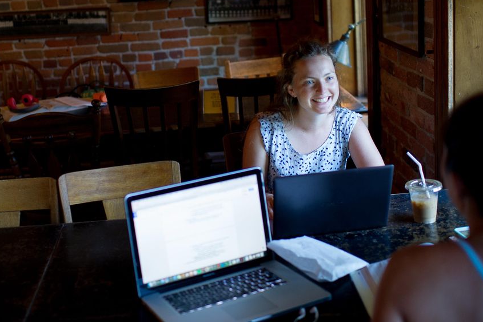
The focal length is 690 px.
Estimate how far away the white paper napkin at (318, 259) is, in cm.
167.6
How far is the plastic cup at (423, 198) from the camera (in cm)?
188.3
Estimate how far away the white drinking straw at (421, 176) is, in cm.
188.1
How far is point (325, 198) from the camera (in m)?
1.803
